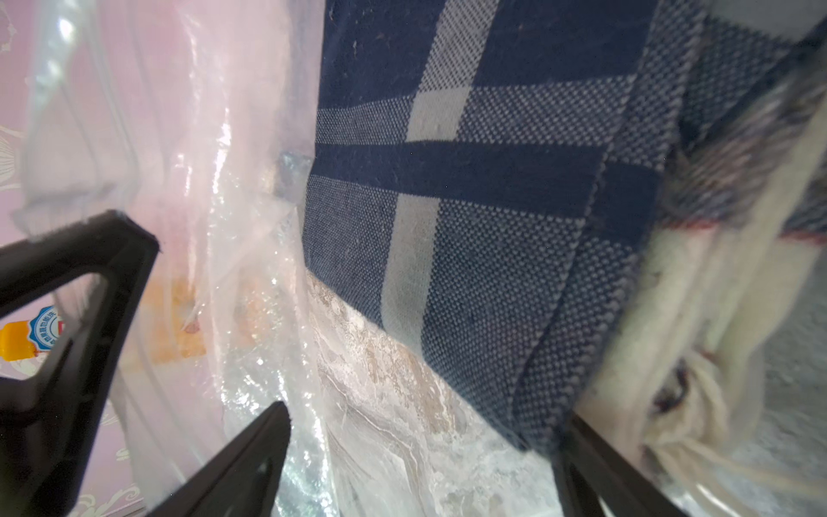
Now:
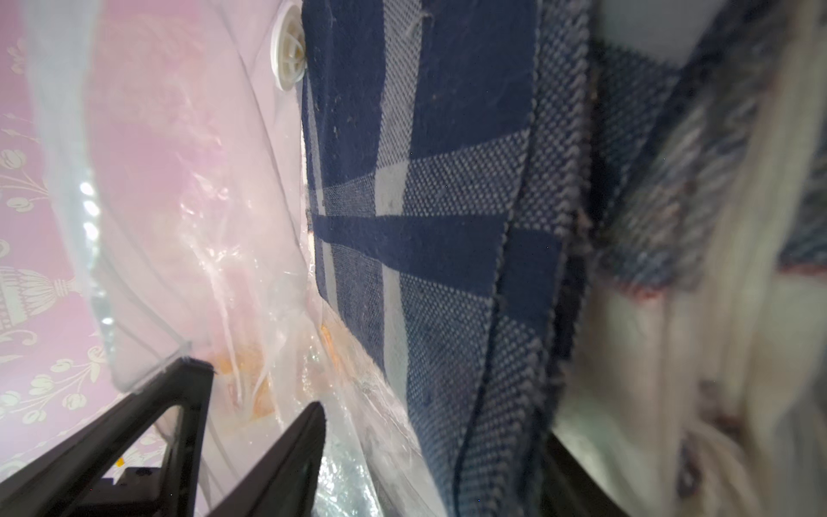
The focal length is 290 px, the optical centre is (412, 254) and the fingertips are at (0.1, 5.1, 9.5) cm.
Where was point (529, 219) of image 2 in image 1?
[628, 154]
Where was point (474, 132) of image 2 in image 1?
[566, 69]
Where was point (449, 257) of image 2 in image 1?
[525, 182]
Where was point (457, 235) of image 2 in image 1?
[537, 162]
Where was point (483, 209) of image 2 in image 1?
[574, 140]
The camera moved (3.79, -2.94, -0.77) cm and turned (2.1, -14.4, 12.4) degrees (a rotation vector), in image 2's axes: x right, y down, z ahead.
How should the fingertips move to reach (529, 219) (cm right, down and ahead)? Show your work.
Match in image 1: (628, 154)
Lens distortion: small
Corrected for the turn = (628, 154) rotated by (-2.1, 14.4, -12.4) degrees = (729, 79)
Shift in x = 729 - 529 = 200 px
Pixels from centre = 729 - 412 = 317 px
Depth = (focal length · move right - pixels from centre · move ahead) / shift = (290 · 3.79 - 317 · (-0.77)) / 200 = (1099.1 - (-244.09)) / 200 = 1343.19 / 200 = 6.7 cm
Right of the camera = (x - centre x) · depth / focal length = (529 - 412) · 6.7 / 290 = 2.7 cm
Down from the camera = (y - centre y) · depth / focal length = (219 - 254) · 6.7 / 290 = -0.8 cm
Offset = (right, down, depth) - fingertips = (2.7, -0.8, 6.7) - (0.1, 5.1, 9.5) = (2.6, -5.9, -2.8) cm
Would closing now pinch that exact spot? no
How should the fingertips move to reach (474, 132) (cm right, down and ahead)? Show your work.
Match in image 1: (566, 69)
Lens distortion: small
Corrected for the turn = (566, 69) rotated by (-2.1, 14.4, -12.4) degrees = (617, 14)
Shift in x = 617 - 474 = 143 px
Pixels from centre = 617 - 412 = 205 px
Depth = (focal length · move right - pixels from centre · move ahead) / shift = (290 · 3.79 - 205 · (-0.77)) / 143 = (1099.1 - (-157.85)) / 143 = 1256.95 / 143 = 8.8 cm
Right of the camera ≈ 1.9 cm
Down from the camera ≈ -3.4 cm
Offset = (right, down, depth) - fingertips = (1.9, -3.4, 8.8) - (0.1, 5.1, 9.5) = (1.8, -8.5, -0.7) cm
Would closing now pinch that exact spot? no
